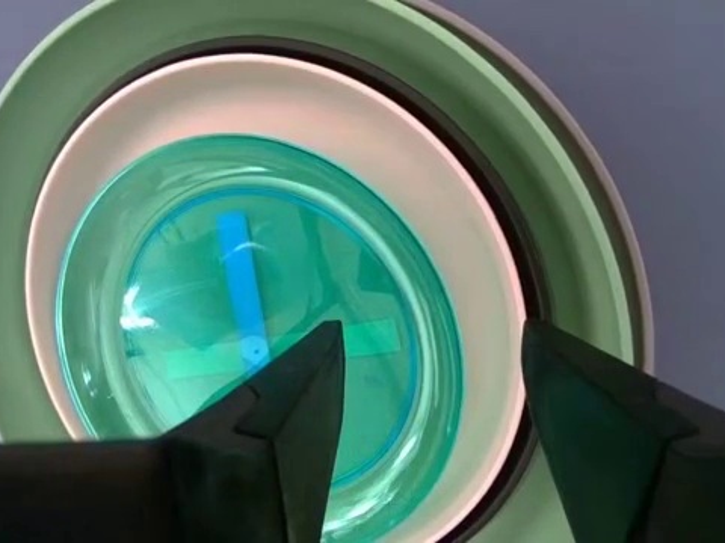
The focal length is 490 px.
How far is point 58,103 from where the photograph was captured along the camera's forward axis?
7.23 inches

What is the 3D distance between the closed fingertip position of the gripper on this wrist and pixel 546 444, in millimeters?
30

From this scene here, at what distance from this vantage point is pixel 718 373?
157 millimetres

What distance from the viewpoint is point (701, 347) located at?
157 millimetres

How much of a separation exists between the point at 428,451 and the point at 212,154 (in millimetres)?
124

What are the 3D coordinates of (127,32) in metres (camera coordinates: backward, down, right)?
(-0.167, -0.081, -0.079)

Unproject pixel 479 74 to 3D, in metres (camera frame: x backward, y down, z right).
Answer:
(-0.130, -0.053, 0.032)

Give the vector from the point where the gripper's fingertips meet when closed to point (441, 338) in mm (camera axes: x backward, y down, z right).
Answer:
(-47, 3, 10)

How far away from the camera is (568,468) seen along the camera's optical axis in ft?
0.270

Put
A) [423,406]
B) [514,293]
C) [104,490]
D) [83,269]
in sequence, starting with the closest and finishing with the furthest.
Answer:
[104,490] < [514,293] < [423,406] < [83,269]

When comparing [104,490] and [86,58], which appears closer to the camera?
[104,490]

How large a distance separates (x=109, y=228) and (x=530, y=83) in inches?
6.15

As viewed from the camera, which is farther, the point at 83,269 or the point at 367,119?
the point at 83,269

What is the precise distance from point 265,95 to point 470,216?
0.074 m

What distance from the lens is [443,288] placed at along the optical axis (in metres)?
0.151

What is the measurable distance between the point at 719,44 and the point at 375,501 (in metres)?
0.184

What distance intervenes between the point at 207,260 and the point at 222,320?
0.024 metres

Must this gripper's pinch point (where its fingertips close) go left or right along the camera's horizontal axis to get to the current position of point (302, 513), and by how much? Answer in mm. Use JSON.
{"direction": "left", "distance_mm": 25}

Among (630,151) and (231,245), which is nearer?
(630,151)

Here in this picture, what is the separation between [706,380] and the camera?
0.519ft

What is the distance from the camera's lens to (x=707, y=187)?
0.147 metres

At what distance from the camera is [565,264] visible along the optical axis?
0.137m

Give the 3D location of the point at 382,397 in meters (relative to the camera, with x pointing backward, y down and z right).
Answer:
(-0.171, 0.044, 0.007)

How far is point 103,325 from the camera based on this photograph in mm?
197

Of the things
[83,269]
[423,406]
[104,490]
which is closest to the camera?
[104,490]

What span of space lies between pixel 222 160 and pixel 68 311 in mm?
90

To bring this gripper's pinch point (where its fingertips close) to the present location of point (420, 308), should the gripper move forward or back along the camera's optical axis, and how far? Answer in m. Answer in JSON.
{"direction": "forward", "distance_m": 0.050}
